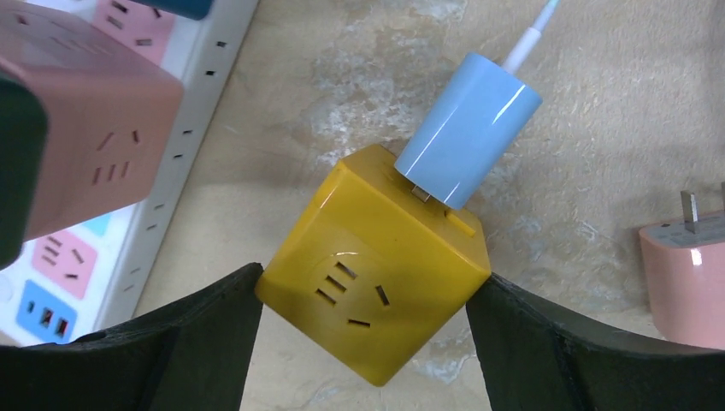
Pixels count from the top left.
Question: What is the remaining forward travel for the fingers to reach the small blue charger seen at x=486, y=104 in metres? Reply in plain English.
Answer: Approx. 0.013 meters.

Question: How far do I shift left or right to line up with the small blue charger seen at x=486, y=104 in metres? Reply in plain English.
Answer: My estimate is 0.036 meters to the right.

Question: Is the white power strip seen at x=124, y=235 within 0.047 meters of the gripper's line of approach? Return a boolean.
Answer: False

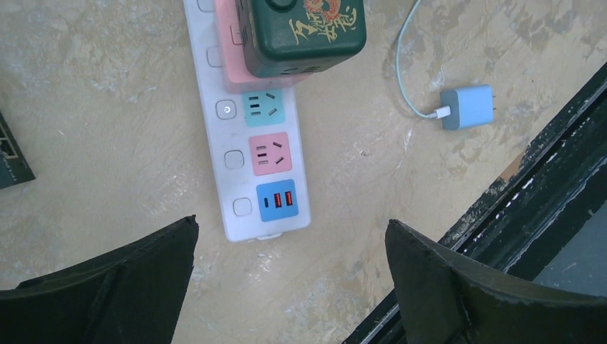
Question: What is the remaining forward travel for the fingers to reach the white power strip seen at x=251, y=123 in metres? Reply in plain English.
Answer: Approx. 0.124 meters.

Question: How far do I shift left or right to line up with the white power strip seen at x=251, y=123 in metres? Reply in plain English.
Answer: My estimate is 0.039 meters to the left.

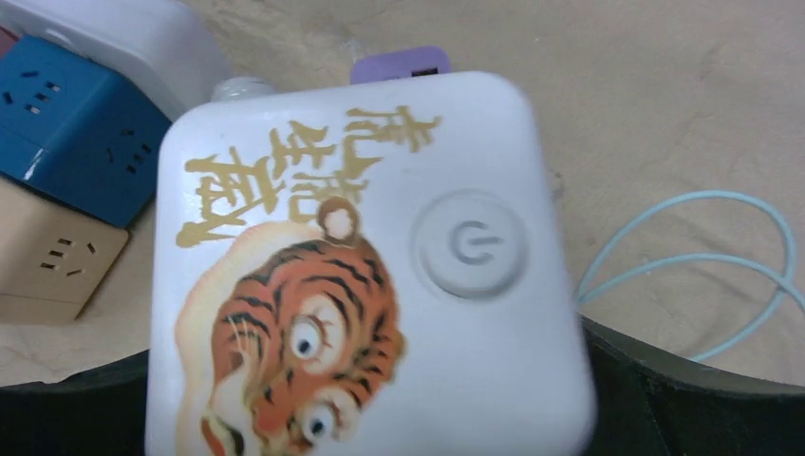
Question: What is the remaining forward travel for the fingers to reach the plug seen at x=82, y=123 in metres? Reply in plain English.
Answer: Approx. 0.071 meters.

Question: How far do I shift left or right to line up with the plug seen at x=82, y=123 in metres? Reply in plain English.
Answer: My estimate is 0.138 meters to the left.

